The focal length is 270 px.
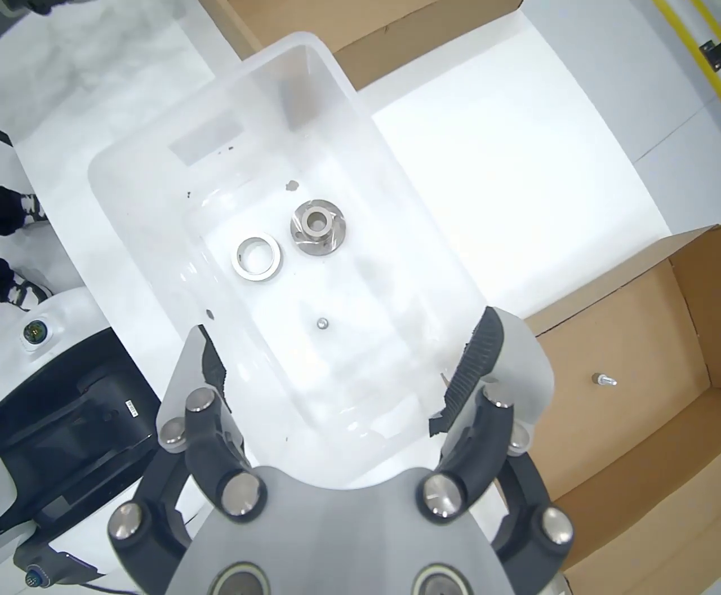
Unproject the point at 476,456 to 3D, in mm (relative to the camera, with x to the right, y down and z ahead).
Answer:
(30, 39, 66)

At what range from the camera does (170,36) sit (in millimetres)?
286

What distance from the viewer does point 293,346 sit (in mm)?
291

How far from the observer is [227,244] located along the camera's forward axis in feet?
0.955

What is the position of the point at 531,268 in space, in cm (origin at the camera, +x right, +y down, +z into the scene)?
(20.3, -3.5, 30.2)

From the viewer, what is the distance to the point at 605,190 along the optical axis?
1.005ft

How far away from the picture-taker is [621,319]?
0.295 m

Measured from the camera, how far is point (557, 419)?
0.961ft

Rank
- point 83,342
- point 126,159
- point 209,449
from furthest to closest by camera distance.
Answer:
point 83,342, point 126,159, point 209,449

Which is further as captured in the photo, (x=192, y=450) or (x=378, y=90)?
(x=378, y=90)

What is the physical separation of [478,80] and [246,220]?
322 mm

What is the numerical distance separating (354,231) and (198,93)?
0.588 feet

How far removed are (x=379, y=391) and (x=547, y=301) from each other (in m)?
0.216

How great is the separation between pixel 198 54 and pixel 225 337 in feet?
1.063

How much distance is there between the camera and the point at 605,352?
0.966ft

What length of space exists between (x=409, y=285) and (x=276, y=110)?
0.715 ft

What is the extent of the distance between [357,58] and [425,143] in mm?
110

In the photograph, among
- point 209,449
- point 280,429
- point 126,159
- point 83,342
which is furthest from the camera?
point 83,342

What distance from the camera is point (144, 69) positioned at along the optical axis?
11.27 inches

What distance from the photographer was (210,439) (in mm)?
70

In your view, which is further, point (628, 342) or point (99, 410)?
point (99, 410)

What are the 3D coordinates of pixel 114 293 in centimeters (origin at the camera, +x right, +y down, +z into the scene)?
(-25.7, -0.6, 28.5)

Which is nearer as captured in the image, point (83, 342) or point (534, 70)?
point (534, 70)
